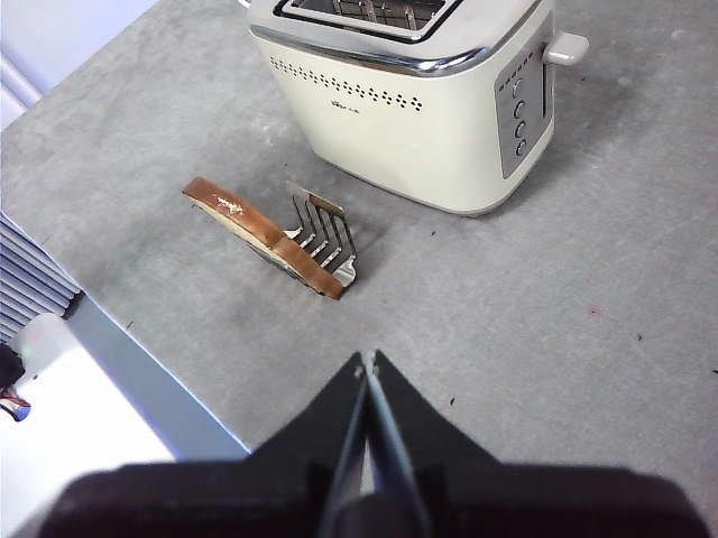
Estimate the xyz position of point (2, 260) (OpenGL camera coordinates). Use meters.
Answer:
(-1.030, 0.019, -1.430)

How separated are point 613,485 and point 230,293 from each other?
0.492 metres

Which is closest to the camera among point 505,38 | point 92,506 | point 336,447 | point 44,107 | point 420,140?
point 92,506

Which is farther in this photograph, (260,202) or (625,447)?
(260,202)

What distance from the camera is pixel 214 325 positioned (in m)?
0.501

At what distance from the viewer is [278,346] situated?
1.534 feet

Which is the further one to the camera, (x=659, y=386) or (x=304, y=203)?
(x=304, y=203)

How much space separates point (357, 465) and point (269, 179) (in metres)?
0.522

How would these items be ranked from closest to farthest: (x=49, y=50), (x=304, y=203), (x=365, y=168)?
(x=365, y=168), (x=304, y=203), (x=49, y=50)

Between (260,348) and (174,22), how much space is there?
67.4cm

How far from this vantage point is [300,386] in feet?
1.444

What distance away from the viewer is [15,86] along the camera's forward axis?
50.14 inches

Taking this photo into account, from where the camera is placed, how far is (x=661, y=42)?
0.532 meters

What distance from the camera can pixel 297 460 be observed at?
3.09 inches

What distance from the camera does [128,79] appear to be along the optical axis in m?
0.808

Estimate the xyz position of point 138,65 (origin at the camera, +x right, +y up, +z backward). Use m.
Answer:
(-0.371, 0.327, -0.822)

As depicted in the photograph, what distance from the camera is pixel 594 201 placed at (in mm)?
454

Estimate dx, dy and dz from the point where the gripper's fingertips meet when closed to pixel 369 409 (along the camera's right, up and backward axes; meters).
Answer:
(-0.001, -0.002, 0.012)

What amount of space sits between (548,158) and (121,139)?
0.578 meters

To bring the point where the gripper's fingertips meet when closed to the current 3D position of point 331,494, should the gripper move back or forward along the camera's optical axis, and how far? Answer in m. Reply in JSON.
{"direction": "back", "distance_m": 0.048}

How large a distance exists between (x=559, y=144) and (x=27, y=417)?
0.591 metres

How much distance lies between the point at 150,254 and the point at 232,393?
0.721ft

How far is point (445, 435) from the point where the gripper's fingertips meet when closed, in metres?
0.037

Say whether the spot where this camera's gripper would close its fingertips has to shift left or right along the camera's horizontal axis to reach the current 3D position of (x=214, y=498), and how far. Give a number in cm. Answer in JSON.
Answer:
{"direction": "left", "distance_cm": 1.7}

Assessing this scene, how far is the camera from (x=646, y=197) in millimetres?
441

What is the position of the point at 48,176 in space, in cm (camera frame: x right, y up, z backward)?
(-45.4, 12.9, -72.4)
